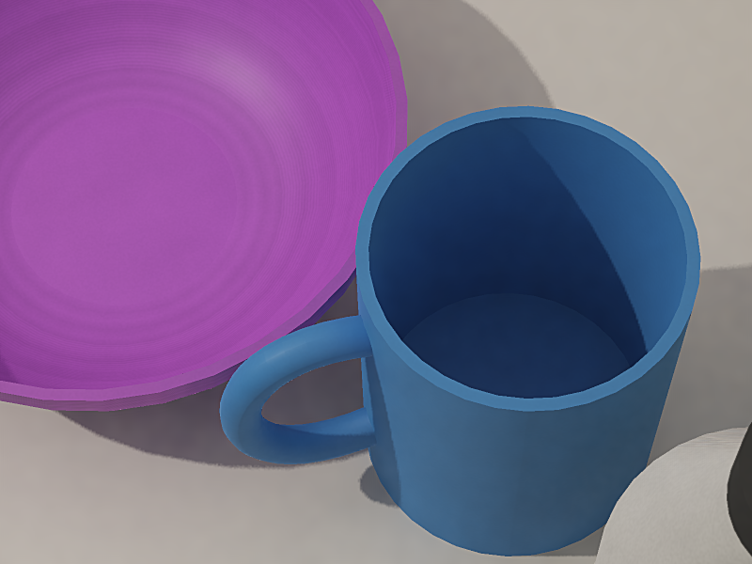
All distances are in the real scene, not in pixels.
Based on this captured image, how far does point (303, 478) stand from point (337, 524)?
0.052 feet

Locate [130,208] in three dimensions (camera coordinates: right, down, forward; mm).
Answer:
(-69, -21, 547)

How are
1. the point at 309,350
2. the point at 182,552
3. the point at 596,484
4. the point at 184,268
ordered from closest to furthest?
1. the point at 309,350
2. the point at 596,484
3. the point at 182,552
4. the point at 184,268

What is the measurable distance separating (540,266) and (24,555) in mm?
155

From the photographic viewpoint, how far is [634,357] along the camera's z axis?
515 millimetres

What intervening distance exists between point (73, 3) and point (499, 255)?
15.0cm

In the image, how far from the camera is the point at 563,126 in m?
0.453

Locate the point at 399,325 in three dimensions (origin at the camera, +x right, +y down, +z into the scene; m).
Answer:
(0.006, 0.012, 0.518)

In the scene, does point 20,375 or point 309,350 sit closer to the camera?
point 309,350

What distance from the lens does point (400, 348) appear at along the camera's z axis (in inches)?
16.75

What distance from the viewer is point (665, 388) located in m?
0.456

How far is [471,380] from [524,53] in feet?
0.358

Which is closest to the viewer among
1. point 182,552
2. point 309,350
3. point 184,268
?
point 309,350

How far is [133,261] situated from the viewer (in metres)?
0.540

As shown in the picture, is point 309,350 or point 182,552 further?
point 182,552

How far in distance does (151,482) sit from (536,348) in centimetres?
10.9

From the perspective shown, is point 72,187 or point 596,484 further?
point 72,187

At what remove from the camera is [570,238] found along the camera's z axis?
19.60 inches

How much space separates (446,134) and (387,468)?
0.095 m

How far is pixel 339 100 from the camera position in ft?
1.778

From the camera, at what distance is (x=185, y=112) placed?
0.561 m

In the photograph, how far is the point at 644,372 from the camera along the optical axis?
0.422m

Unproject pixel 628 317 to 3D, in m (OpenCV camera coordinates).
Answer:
(0.066, 0.009, 0.506)
